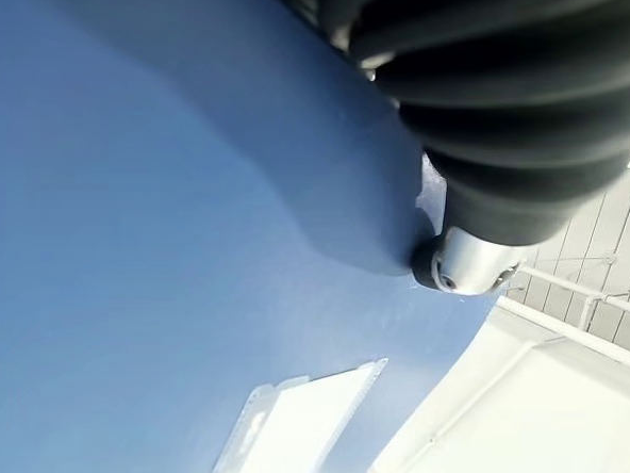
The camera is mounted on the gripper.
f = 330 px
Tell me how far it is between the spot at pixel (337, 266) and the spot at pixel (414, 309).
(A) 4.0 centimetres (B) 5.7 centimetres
B
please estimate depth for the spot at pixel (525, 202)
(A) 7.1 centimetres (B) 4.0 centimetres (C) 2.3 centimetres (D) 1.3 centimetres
A
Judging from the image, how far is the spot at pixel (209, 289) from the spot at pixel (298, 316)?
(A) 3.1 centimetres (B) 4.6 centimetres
A
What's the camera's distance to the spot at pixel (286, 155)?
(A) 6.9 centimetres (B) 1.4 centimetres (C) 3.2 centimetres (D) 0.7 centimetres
A
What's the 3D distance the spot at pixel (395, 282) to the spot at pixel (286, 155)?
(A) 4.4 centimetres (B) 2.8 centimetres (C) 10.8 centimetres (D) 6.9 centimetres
D
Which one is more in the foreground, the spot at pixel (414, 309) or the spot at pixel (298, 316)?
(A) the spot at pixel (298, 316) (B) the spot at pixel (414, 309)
A
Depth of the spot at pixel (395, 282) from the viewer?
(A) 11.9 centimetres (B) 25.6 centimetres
A
